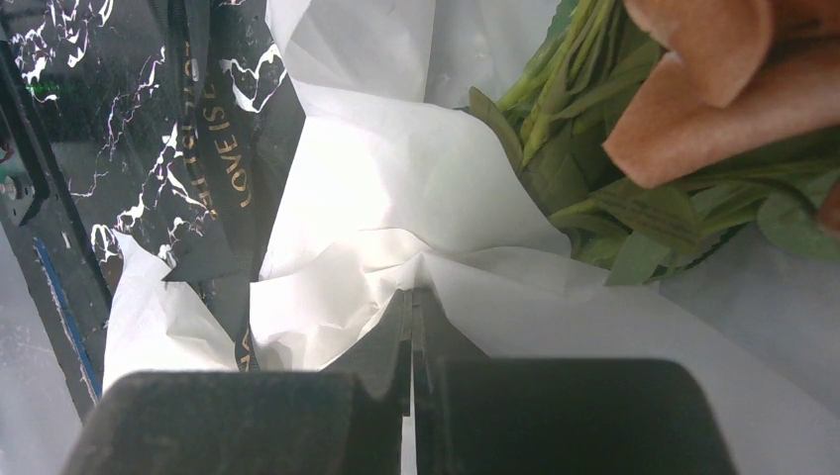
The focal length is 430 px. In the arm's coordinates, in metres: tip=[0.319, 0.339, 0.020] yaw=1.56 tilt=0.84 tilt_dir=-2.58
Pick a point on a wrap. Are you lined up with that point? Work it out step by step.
Wrap: pixel (396, 189)
Spot straight below the gripper: (425, 291)
Offset right in the picture ≈ 0.003 m
Offset up in the picture ≈ 0.038 m
Picture right, in the arm's axes = (cos(yaw), sin(yaw)) = (cos(1.56), sin(1.56)) = (0.011, 1.000)
Picture up, in the arm's axes = (-sin(yaw), cos(yaw)) = (-1.000, 0.011)
Move = offset right × picture right + offset up × picture up = 0.003 × (0.011, 1.000) + 0.038 × (-1.000, 0.011) = (-0.038, 0.003) m
New position = tip + move = (0.319, 0.339) + (-0.038, 0.003) = (0.281, 0.342) m
Distance to move = √((-0.038)² + 0.003²) = 0.038 m
Lined up (within 0.02 m)? 0.038 ≥ 0.02, so no
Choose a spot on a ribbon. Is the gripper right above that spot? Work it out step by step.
Ribbon: pixel (223, 139)
Spot straight below the gripper: (425, 291)
Offset right in the picture ≈ -0.104 m
Offset up in the picture ≈ 0.056 m
Picture right, in the arm's axes = (cos(yaw), sin(yaw)) = (cos(1.56), sin(1.56)) = (0.011, 1.000)
Picture up, in the arm's axes = (-sin(yaw), cos(yaw)) = (-1.000, 0.011)
Move = offset right × picture right + offset up × picture up = -0.104 × (0.011, 1.000) + 0.056 × (-1.000, 0.011) = (-0.057, -0.103) m
New position = tip + move = (0.319, 0.339) + (-0.057, -0.103) = (0.262, 0.236) m
Distance to move = √((-0.057)² + (-0.103)²) = 0.118 m
Lined up (within 0.02 m)? 0.118 ≥ 0.02, so no
